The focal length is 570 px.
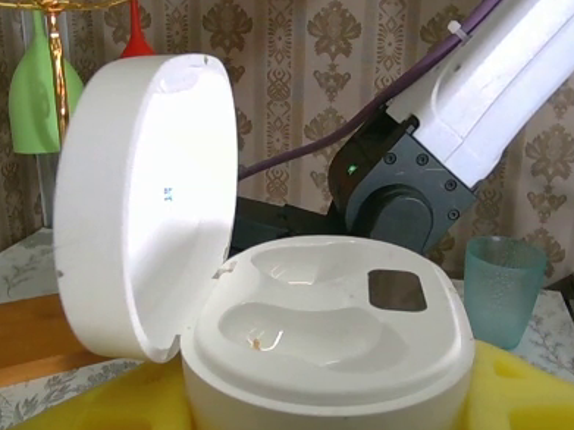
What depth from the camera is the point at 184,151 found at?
9.1cm

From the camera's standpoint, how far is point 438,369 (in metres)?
0.067

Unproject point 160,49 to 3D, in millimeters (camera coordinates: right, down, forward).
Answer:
(-169, -224, 766)

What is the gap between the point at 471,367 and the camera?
72 millimetres

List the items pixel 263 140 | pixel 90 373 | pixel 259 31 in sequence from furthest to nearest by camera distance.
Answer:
pixel 263 140, pixel 259 31, pixel 90 373

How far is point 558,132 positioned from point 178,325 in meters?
0.694

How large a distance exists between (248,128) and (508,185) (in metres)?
0.347

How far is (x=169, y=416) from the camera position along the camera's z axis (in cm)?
7.1

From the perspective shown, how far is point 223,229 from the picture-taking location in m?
0.104

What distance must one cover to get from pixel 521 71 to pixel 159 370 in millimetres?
270

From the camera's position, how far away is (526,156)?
689 millimetres

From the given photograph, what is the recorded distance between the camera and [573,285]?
27.83 inches

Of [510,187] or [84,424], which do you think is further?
[510,187]

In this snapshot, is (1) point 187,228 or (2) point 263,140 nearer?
(1) point 187,228

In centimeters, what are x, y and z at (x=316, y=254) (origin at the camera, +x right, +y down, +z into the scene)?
(0.5, 0.6, 9.3)

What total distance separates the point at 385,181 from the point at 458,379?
234mm

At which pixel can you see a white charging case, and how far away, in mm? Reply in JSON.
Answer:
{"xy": [325, 369], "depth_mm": 67}

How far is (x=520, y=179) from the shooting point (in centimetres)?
70.1
